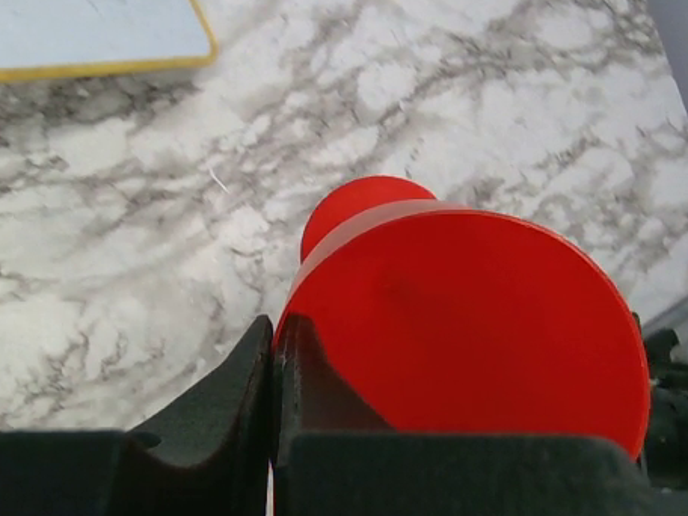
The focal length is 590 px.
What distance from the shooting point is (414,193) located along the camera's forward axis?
0.944 ft

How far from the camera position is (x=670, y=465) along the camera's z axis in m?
0.33

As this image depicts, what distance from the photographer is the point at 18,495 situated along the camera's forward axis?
30mm

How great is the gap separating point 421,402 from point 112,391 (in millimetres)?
324

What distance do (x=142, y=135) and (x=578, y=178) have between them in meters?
0.45

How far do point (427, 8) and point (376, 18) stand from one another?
2.38 inches

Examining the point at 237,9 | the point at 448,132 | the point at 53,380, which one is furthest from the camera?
the point at 448,132

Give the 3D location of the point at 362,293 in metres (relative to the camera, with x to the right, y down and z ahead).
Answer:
(0.005, 0.010, 0.164)

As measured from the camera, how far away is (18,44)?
30.9 centimetres

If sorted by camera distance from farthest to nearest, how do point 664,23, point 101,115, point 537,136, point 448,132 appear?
point 664,23
point 537,136
point 448,132
point 101,115

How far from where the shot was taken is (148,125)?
455 mm

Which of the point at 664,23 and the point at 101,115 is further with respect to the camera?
the point at 664,23

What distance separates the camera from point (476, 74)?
1.953 feet

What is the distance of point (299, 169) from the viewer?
0.51 meters

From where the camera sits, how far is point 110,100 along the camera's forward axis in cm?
44.4

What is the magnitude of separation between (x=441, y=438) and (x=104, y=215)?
1.460 feet

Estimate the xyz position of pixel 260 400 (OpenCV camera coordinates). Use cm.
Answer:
(-1.3, 2.2, 9.3)

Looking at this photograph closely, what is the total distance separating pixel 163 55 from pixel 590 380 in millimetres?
354

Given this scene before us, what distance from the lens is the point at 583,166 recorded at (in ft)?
2.12

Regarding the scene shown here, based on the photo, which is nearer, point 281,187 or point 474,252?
point 474,252

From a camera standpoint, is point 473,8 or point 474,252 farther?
point 473,8

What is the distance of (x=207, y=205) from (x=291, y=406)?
401 mm

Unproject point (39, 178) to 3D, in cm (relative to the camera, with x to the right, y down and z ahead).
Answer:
(-22.2, -5.8, 41.8)
